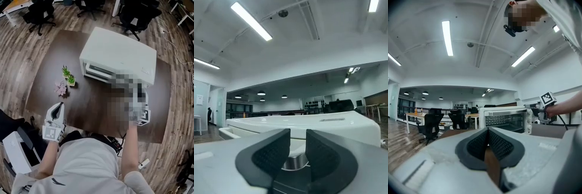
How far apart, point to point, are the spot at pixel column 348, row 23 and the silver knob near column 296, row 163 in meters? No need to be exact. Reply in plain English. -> A string stretched from the spot at pixel column 348, row 23 to the silver knob near column 296, row 163 would measure 3.2 m.
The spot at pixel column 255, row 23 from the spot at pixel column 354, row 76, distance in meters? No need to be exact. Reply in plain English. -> The estimated distance from the spot at pixel column 354, row 76 to the spot at pixel column 255, row 23 is 4.6 m.
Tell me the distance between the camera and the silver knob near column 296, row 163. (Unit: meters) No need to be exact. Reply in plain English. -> The depth of the silver knob near column 296, row 163 is 0.1 m.
